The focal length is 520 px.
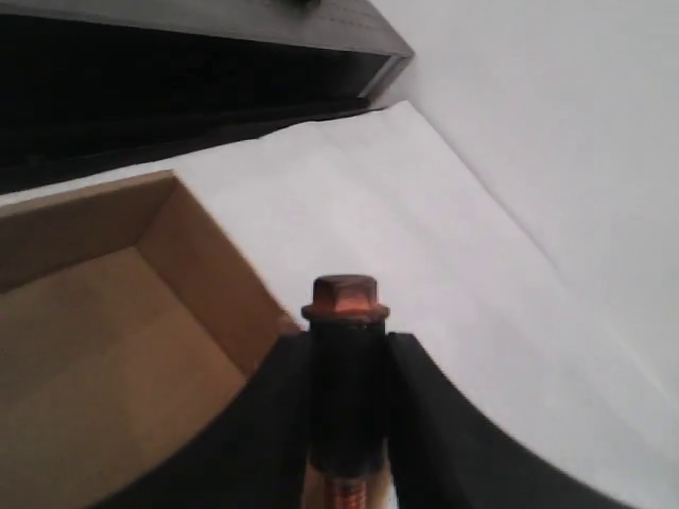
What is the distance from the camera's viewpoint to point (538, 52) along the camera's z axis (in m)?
0.625

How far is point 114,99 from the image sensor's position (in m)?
0.300

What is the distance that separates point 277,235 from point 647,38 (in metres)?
0.493

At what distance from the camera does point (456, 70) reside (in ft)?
2.203

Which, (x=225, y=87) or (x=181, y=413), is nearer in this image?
(x=181, y=413)

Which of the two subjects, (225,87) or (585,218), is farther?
(585,218)

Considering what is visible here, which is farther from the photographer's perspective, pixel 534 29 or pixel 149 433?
pixel 534 29

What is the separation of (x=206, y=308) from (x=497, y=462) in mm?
187

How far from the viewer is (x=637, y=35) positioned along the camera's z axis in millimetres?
577

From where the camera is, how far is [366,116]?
57.0 cm

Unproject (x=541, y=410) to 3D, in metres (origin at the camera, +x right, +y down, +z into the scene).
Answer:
(0.162, 0.145, 0.426)

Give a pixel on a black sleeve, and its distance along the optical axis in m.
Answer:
(344,408), 0.105 m

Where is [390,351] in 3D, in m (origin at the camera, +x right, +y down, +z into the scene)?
(0.010, 0.024, 0.104)

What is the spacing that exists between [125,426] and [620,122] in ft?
1.998

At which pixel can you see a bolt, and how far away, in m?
[344,297], 0.109 m

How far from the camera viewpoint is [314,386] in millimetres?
107

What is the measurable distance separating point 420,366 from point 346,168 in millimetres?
373

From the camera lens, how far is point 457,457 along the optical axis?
0.228 ft

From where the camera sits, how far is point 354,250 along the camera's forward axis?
1.265ft
